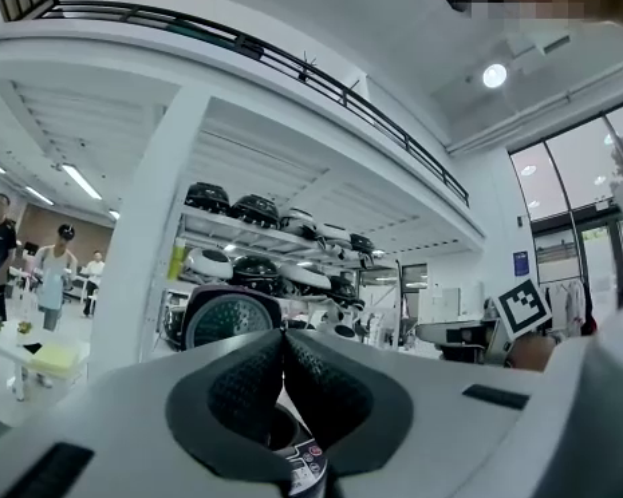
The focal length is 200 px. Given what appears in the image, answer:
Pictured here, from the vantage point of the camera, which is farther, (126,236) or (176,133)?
(176,133)

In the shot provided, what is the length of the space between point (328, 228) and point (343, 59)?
3505 mm

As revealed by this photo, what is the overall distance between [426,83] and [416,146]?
6.940 ft

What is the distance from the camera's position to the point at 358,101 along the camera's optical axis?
2317 mm

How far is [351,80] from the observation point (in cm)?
326.3

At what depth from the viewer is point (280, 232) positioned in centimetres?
130.9

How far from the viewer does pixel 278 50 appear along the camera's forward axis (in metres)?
1.69

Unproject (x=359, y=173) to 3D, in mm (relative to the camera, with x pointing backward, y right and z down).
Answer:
(-1924, 490, -741)

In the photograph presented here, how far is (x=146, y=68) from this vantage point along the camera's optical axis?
0.77 metres

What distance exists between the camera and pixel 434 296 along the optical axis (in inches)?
169.44

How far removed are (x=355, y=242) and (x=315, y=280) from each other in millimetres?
641

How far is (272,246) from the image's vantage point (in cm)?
177.9

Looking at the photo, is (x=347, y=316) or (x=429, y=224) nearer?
(x=347, y=316)

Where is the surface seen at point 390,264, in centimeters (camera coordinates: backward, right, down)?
(-194.5, 76.7, 15.4)

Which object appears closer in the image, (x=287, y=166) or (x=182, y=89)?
(x=182, y=89)

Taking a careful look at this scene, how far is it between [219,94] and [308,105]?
0.73 m

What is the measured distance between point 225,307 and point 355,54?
412.5 centimetres

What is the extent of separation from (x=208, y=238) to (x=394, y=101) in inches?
168.03

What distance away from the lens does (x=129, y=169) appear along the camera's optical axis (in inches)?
86.77

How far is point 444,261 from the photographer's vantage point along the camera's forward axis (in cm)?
464.1

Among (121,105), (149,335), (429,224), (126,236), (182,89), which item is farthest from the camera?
(429,224)

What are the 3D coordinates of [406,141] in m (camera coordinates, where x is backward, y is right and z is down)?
(-2.831, 1.532, -1.646)

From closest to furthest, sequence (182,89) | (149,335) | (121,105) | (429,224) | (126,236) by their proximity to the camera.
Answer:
1. (126,236)
2. (149,335)
3. (182,89)
4. (121,105)
5. (429,224)
